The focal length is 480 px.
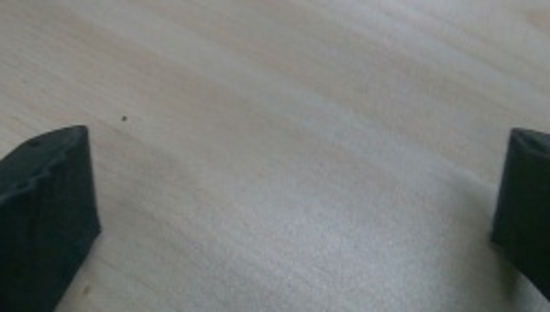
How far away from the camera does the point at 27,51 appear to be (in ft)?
0.38

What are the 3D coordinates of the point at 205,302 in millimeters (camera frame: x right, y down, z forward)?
(-14, 29, 96)

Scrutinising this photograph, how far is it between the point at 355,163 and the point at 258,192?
0.075ft

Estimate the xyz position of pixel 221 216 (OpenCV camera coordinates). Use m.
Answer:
(-0.012, 0.013, 0.103)

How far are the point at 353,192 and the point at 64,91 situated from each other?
72 millimetres

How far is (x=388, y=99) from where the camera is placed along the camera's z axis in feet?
0.38

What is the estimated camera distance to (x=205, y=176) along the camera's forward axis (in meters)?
0.11

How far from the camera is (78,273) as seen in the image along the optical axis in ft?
0.32

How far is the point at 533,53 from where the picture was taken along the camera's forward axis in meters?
0.12

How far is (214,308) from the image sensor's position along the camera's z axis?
0.315 feet

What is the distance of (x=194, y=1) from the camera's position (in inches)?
4.91

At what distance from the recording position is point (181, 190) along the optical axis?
0.10 m

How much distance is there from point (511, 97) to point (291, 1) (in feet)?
0.20

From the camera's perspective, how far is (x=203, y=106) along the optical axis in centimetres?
11.3

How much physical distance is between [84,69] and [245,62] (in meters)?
0.04

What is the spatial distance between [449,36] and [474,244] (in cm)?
5.4

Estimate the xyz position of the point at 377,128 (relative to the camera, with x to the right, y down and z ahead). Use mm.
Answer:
(24, -7, 113)

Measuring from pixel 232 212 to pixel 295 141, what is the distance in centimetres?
2.2
